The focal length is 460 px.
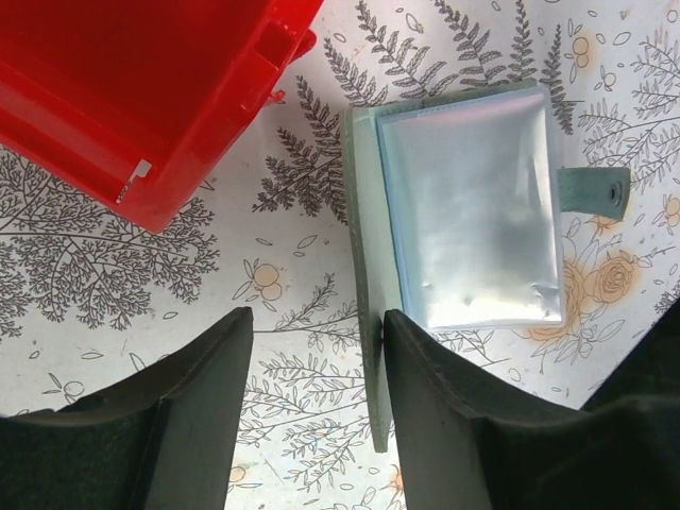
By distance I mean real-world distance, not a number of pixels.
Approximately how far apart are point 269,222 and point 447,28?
0.109 metres

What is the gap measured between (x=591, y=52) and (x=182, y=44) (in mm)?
184

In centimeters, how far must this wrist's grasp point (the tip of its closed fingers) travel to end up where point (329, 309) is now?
5.2

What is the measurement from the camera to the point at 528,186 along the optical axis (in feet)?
0.580

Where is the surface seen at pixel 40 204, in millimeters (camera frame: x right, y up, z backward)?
(-105, 18, -155)

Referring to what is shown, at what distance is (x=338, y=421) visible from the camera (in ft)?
0.706

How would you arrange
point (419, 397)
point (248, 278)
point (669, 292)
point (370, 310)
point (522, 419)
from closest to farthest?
point (522, 419) < point (419, 397) < point (370, 310) < point (248, 278) < point (669, 292)

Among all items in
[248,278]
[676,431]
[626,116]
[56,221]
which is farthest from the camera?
[626,116]

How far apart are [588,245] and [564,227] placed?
2.0 cm

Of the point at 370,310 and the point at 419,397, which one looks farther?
the point at 370,310

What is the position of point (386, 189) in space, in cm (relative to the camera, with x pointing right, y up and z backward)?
(1.8, 2.6, -18.6)

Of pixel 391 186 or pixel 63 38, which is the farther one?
pixel 391 186

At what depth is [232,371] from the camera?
117 millimetres

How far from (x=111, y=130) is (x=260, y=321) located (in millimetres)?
98

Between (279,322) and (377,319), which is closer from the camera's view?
(377,319)

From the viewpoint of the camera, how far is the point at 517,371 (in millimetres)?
245

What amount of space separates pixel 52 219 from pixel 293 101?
0.098 meters

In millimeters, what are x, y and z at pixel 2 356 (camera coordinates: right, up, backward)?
(-124, -37, -161)

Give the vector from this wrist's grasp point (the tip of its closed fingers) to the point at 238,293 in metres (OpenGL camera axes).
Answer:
(-0.035, 0.004, -0.037)

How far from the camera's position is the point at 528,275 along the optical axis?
184 mm

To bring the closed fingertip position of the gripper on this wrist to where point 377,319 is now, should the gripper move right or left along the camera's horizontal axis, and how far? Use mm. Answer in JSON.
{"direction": "right", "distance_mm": 19}

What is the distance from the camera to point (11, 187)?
0.496ft

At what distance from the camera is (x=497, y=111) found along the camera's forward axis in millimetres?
174

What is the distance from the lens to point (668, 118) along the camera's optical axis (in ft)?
0.792

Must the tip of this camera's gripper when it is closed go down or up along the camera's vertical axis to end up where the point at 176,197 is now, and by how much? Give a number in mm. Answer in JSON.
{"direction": "up", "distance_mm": 36}

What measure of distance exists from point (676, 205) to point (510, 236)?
0.141 m

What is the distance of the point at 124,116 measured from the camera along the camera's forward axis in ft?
0.513
